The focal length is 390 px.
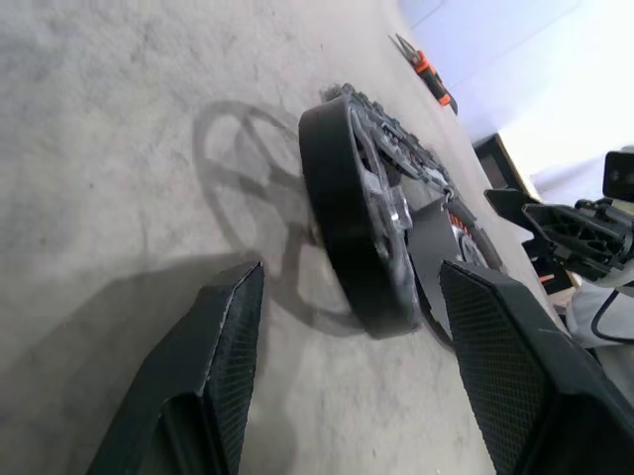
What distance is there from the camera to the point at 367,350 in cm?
13.8

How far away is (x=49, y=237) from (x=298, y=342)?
6.9 cm

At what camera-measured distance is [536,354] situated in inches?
2.42

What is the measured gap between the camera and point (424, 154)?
10.81 inches

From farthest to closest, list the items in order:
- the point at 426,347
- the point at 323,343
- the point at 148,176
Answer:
1. the point at 426,347
2. the point at 323,343
3. the point at 148,176

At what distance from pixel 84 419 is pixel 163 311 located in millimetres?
25

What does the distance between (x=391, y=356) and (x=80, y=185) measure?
119mm

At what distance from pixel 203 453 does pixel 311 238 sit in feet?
0.287

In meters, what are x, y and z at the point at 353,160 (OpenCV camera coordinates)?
(0.012, -0.023, 0.115)

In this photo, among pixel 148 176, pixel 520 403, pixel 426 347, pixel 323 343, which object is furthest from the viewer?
pixel 426 347

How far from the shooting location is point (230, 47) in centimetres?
15.4

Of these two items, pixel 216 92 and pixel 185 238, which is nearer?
pixel 185 238

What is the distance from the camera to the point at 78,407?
0.066 metres

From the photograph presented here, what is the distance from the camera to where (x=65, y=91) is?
3.43 inches

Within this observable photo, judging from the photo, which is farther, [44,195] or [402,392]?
[402,392]

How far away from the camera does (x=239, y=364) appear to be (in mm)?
81

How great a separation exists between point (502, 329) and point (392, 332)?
6.9 cm

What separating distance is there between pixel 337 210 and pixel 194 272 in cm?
4.7

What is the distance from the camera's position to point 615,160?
11.78 inches

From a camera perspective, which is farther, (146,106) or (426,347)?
(426,347)

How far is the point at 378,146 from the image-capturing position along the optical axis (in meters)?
0.207

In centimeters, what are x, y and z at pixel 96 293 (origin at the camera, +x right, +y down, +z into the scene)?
(-4.3, 1.1, 7.5)

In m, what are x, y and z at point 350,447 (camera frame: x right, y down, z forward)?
(0.011, 0.062, 0.112)
